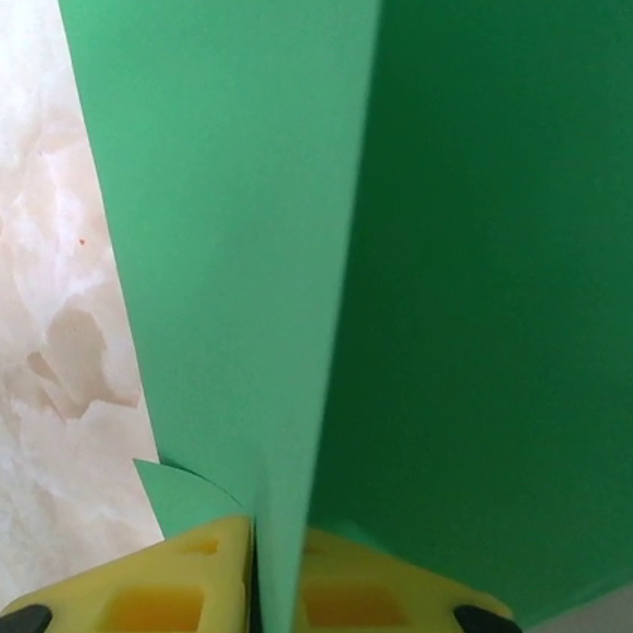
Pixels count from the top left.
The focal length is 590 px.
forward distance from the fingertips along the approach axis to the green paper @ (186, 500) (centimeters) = 3
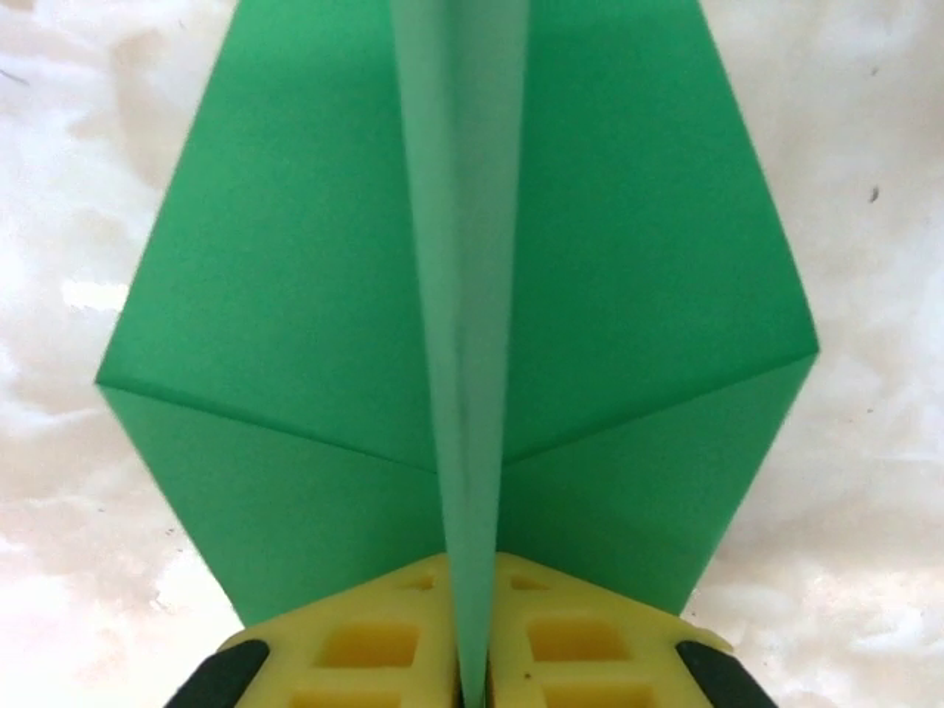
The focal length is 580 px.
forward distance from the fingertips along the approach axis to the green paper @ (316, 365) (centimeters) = 1
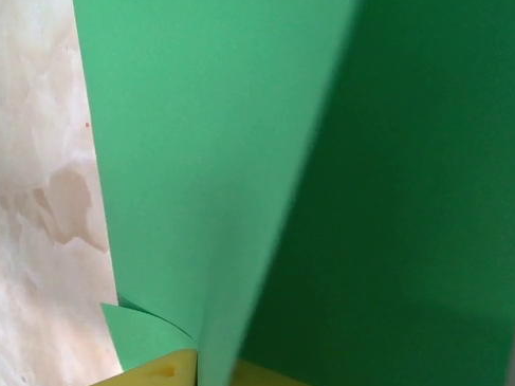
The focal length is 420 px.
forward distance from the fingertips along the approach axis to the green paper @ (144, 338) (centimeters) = 3
